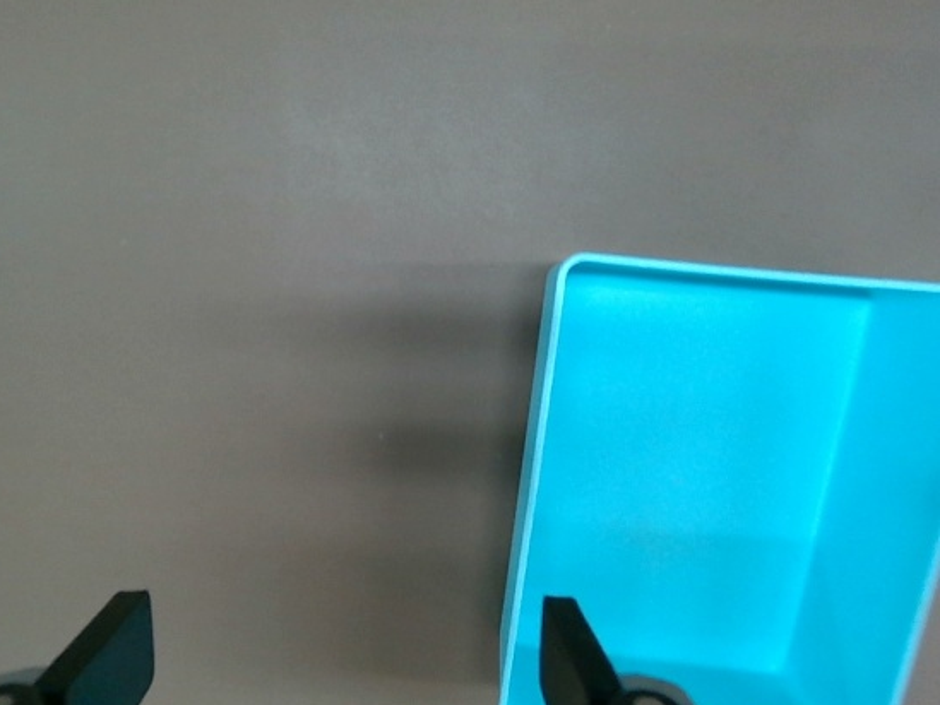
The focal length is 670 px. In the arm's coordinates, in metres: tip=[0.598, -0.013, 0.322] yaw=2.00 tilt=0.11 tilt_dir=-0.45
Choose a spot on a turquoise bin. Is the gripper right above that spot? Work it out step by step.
Turquoise bin: pixel (728, 498)
Spot straight below the gripper: (414, 371)
Offset right in the picture ≈ 0.229 m
Offset up in the picture ≈ -0.093 m
Picture right, in the arm's axes = (cos(yaw), sin(yaw)) = (cos(2.00), sin(2.00)) = (-0.416, 0.909)
Picture up, in the arm's axes = (-sin(yaw), cos(yaw)) = (-0.909, -0.416)
Move = offset right · picture right + offset up · picture up = 0.229 · (-0.416, 0.909) + (-0.093) · (-0.909, -0.416) = (-0.011, 0.247) m
New position = tip + move = (0.598, -0.013) + (-0.011, 0.247) = (0.587, 0.234) m
Distance to move = √((-0.011)² + 0.247²) = 0.247 m
Lined up (within 0.02 m)? 0.247 ≥ 0.02, so no
